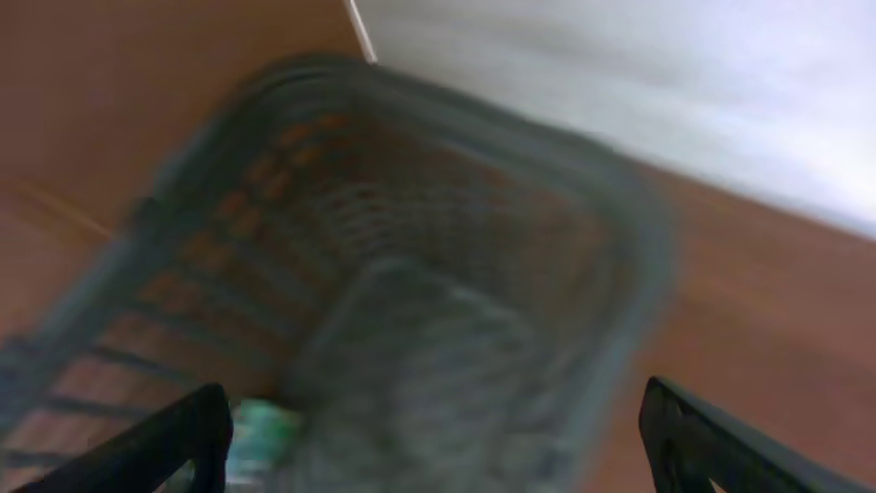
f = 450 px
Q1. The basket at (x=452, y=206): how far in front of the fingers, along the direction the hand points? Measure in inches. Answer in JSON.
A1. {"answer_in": 10.9}

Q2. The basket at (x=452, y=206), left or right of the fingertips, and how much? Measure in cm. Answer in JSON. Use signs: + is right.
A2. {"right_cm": 1.2}

